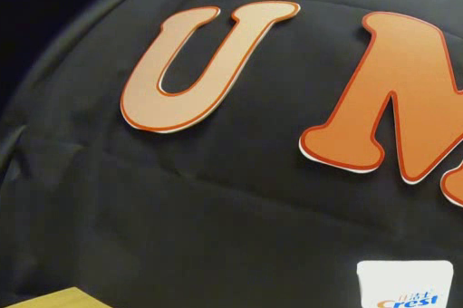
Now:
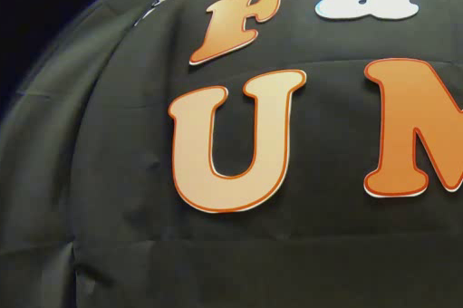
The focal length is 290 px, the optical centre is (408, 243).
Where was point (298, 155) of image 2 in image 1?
[244, 87]
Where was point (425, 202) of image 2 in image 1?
[372, 188]
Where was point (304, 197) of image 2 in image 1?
[229, 136]
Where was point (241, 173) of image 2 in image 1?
[179, 92]
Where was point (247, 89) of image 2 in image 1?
[236, 12]
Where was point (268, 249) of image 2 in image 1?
[168, 189]
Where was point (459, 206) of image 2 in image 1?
[415, 208]
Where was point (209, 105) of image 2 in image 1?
[195, 22]
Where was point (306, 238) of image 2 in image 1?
[210, 188]
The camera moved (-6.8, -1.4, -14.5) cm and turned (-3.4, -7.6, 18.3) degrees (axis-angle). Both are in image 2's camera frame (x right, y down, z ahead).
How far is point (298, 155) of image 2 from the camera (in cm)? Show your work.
In image 1: (244, 87)
Lens distortion: too large to triangulate
Estimated depth ≈ 48.9 cm
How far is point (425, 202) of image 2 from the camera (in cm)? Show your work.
In image 1: (372, 188)
Lens distortion: too large to triangulate
Estimated depth ≈ 55.4 cm
